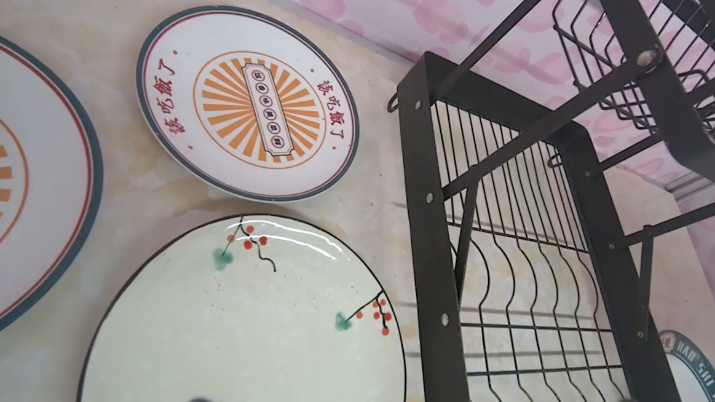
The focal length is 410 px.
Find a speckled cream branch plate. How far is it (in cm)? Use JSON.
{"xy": [254, 322], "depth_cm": 28.1}
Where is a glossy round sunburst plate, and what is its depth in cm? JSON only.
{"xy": [249, 112], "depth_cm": 34.9}
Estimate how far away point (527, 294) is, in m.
0.46
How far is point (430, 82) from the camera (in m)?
0.40
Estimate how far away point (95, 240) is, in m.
0.26
